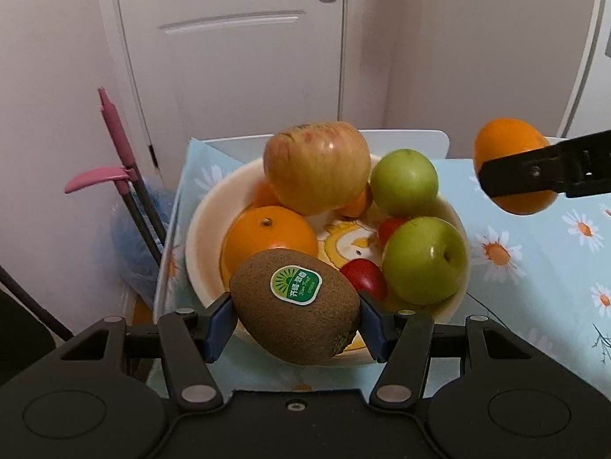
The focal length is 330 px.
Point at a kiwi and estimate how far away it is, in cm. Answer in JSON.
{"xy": [306, 333], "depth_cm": 12.0}
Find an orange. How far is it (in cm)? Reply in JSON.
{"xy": [267, 227], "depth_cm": 19.9}
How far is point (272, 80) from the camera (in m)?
1.110
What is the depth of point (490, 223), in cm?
27.9
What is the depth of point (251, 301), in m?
0.127
